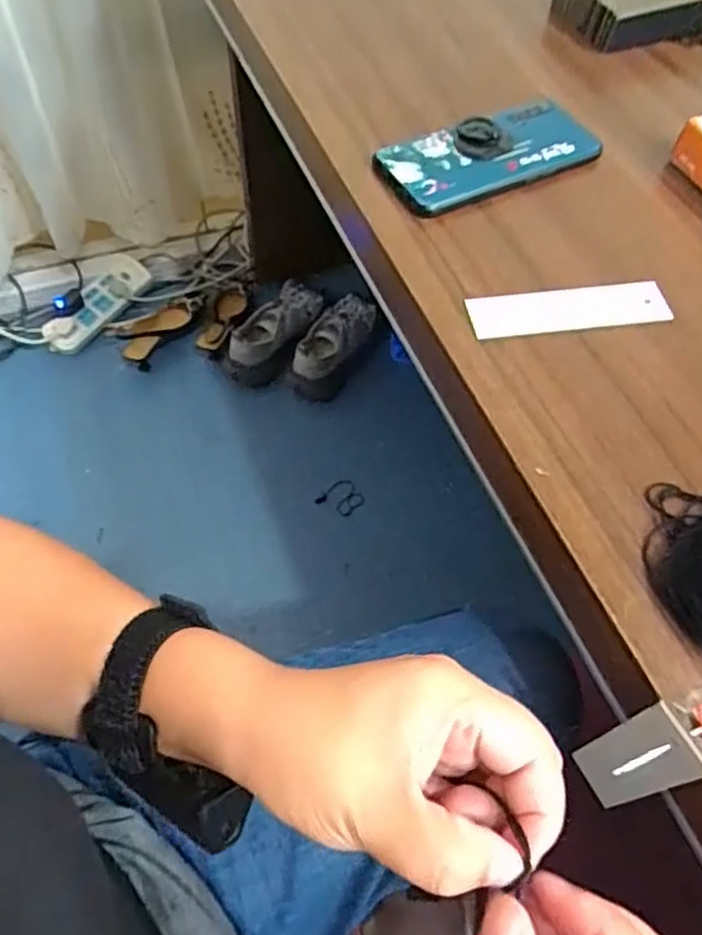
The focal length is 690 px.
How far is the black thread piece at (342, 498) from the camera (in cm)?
121.4
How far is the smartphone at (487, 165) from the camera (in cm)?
49.3
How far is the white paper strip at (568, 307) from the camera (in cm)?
42.5
